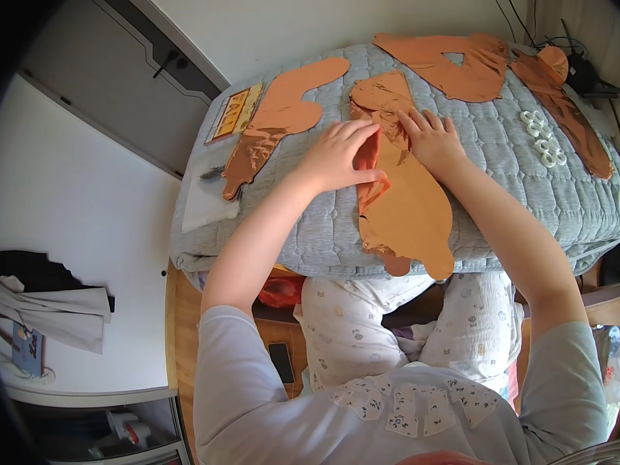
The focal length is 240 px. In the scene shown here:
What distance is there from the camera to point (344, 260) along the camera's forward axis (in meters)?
0.40

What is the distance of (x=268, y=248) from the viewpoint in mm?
352

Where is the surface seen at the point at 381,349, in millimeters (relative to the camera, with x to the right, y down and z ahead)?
(156, 264, 472)

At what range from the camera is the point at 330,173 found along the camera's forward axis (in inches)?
13.89

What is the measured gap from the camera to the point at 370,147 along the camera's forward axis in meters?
0.40

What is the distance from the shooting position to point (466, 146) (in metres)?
0.32

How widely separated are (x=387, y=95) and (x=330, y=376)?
0.63 m

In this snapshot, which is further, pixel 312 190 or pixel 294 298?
pixel 294 298

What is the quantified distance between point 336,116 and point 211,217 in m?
0.34

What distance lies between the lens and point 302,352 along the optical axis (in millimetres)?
699

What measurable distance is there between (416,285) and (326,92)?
0.50 meters

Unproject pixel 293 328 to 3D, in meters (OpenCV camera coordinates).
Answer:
(-0.058, 0.300, 0.702)

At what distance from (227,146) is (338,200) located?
0.35 meters

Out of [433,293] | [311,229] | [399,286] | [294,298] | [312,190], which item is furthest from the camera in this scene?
[433,293]

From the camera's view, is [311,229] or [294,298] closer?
[311,229]

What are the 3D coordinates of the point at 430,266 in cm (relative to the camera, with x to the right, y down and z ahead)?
(16.1, 4.6, 28.7)

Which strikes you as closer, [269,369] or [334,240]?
[269,369]

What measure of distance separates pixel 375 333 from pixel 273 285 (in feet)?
1.19

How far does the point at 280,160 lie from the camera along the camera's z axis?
18.55 inches

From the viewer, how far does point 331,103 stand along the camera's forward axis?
18.28 inches

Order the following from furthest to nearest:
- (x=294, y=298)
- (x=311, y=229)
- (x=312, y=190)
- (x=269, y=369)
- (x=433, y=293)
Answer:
(x=433, y=293) → (x=294, y=298) → (x=311, y=229) → (x=312, y=190) → (x=269, y=369)

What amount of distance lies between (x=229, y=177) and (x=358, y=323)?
429mm

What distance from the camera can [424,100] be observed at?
14.90 inches
